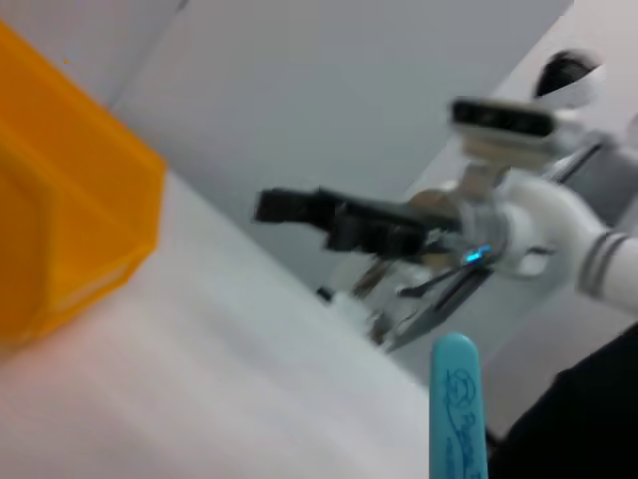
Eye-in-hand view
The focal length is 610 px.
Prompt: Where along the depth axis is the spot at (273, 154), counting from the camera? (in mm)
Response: 840

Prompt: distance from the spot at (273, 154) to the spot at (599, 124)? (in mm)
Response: 2009

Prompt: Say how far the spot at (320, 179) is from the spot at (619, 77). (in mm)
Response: 1978

